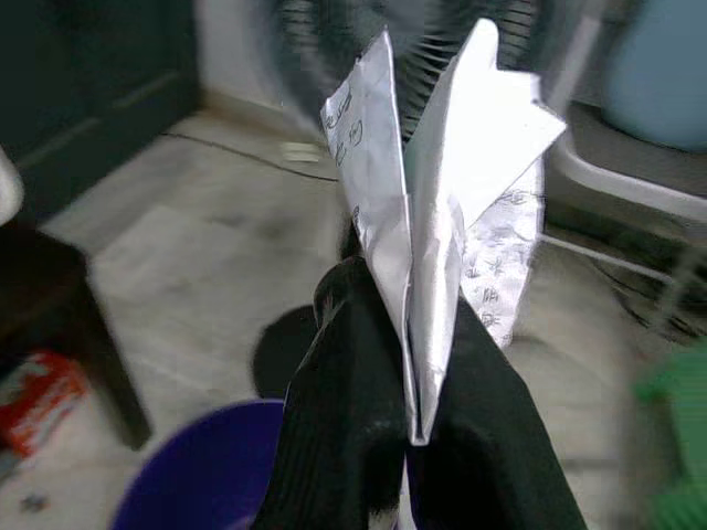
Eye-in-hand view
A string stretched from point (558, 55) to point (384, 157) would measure 0.341 m.
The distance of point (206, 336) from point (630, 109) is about 1.018 m.
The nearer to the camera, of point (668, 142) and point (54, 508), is point (54, 508).
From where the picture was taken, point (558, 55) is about 0.339 m away.
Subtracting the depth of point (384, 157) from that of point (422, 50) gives 0.282 m.
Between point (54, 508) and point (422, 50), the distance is 0.820 m.
